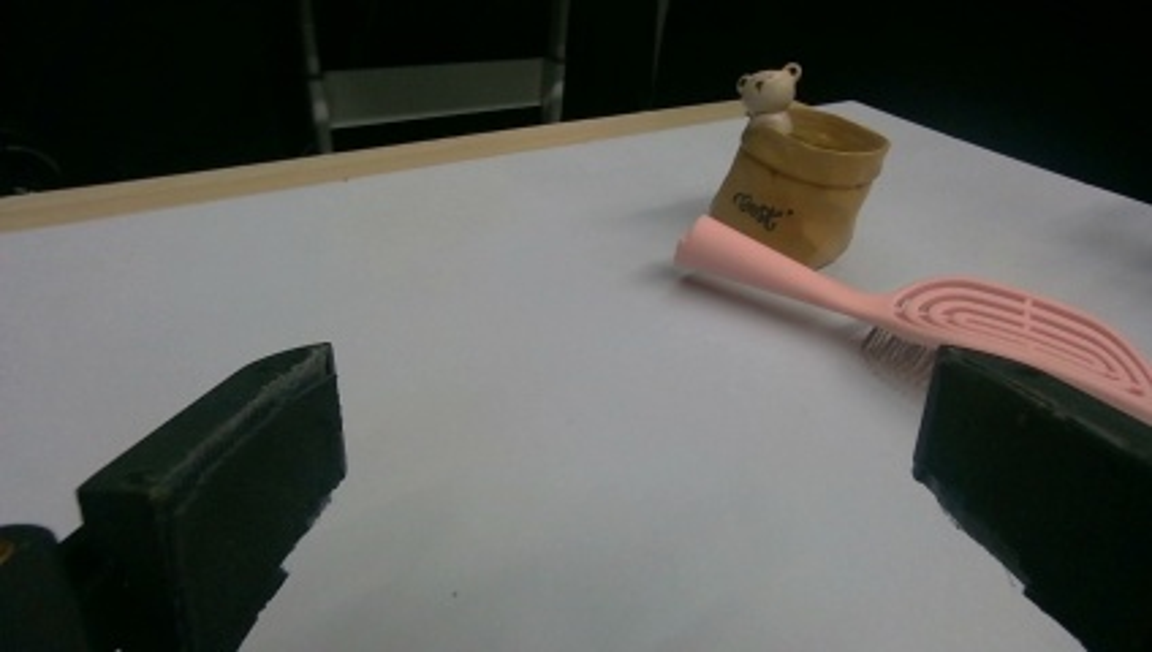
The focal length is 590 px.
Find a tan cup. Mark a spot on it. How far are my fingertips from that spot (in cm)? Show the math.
Where the fingertips would meet: at (626, 365), depth ≈ 11.4 cm
Tan cup: at (797, 183), depth ≈ 31.8 cm
Ahead = object depth - fingertip depth = 31.8 - 11.4 = 20.4 cm
Right of the fingertips ≈ 11.0 cm
Down from the fingertips ≈ -8.5 cm
Straight-line distance = √(ahead² + right² + down²) = √(20.4² + 11.0² + (-8.5)²) = 24.7 cm
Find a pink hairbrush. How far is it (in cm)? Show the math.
Location: (971, 313)
Edges: (905, 372), (926, 282)
Apparent size = √((926 - 905)² + (372 - 282)²) = 92 px
Real size ≈ 4.7 cm
Depth = focal length × real size / apparent size = 590 × 4.7 / 92 = 30.1 cm
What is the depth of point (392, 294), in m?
0.293
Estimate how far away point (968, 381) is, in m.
0.079
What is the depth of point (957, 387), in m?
0.080
